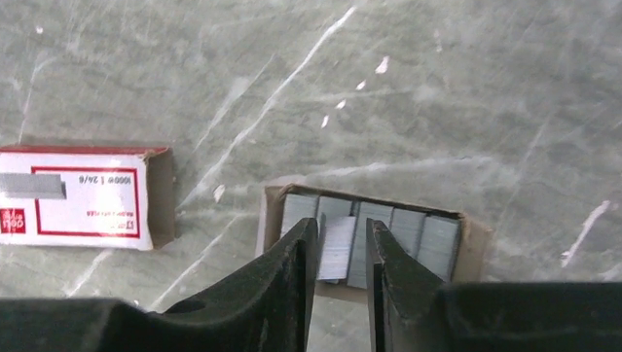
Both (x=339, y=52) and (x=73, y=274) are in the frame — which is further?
(x=73, y=274)

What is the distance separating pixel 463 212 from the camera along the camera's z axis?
0.529 feet

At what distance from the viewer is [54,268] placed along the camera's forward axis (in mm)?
195

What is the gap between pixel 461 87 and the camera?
155 mm

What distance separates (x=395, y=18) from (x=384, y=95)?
29 millimetres

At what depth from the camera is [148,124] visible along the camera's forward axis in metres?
0.178

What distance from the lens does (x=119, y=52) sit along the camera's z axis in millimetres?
176

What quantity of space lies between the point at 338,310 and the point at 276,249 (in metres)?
0.077

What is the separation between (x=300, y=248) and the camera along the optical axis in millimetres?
122

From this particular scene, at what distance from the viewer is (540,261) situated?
159 millimetres

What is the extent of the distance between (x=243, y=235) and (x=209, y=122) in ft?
0.158

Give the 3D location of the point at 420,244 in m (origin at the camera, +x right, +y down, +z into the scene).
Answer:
(0.042, 0.026, 0.157)

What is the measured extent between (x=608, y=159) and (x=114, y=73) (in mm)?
197

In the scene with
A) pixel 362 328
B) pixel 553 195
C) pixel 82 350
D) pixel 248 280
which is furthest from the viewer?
pixel 362 328

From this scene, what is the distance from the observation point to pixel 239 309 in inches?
2.83

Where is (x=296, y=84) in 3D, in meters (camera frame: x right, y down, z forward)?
(-0.005, -0.036, 0.166)

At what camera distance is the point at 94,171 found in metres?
0.168

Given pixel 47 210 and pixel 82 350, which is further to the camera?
pixel 47 210

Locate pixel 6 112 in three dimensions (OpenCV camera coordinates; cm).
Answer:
(-12.5, -2.6, 18.8)

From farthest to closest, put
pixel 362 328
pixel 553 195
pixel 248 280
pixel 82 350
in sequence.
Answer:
pixel 362 328
pixel 553 195
pixel 248 280
pixel 82 350

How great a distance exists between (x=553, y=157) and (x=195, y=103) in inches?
5.58

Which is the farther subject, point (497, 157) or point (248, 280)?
point (497, 157)

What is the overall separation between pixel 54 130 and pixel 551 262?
21.0cm
